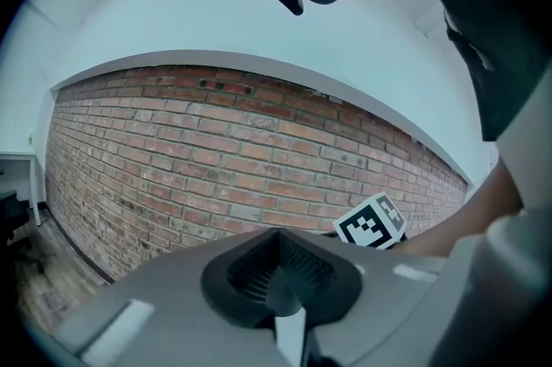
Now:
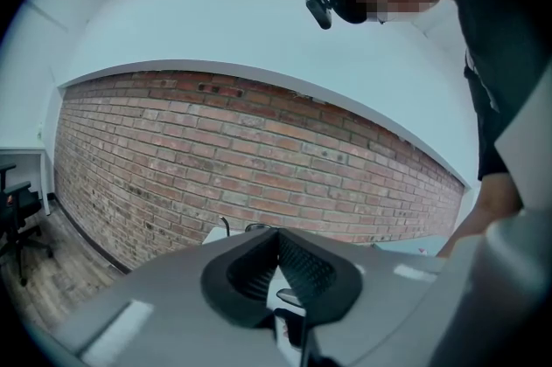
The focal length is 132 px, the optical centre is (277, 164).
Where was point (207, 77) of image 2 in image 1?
[210, 72]
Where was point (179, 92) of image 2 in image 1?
[177, 89]
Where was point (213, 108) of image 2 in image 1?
[218, 107]
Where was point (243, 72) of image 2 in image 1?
[254, 65]
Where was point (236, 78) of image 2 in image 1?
[244, 73]
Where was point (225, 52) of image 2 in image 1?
[233, 41]
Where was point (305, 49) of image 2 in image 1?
[323, 42]
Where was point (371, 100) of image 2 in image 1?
[391, 99]
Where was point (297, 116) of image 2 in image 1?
[314, 116]
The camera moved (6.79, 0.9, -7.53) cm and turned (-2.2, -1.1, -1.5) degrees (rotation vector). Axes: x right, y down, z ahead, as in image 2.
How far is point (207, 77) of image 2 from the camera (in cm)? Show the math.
In image 1: (210, 72)
Lens distortion: too large to triangulate
Estimated depth ~ 48.4 cm
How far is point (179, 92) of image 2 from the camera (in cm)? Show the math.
In image 1: (177, 89)
Lens distortion: too large to triangulate
Estimated depth ~ 47.2 cm
